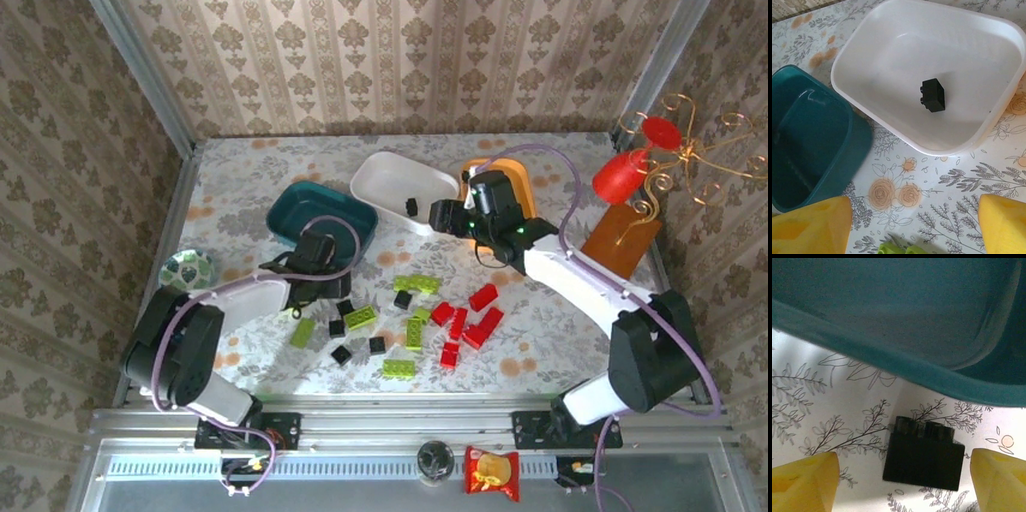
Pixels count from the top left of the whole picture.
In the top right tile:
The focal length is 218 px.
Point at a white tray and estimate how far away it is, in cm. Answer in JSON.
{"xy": [883, 45], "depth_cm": 36.3}
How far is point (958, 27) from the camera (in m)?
0.277
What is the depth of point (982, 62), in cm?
28.7
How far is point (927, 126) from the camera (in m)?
0.292
